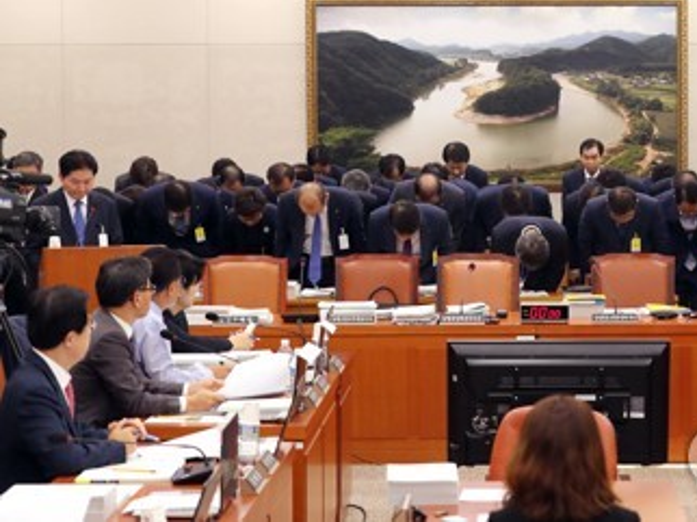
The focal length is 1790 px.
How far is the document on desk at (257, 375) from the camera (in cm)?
640.2
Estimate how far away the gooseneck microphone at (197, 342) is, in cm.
740.2
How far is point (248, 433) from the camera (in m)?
5.344
